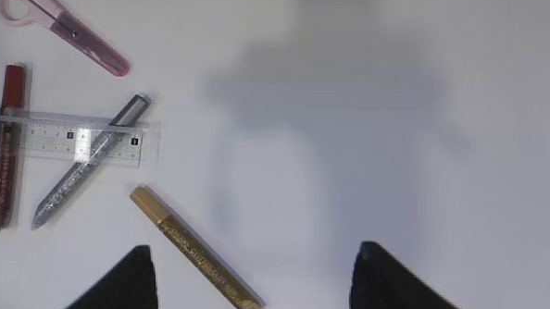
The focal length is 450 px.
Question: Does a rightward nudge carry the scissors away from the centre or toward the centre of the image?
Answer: Toward the centre

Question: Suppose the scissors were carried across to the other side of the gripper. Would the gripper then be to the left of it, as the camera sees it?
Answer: Yes

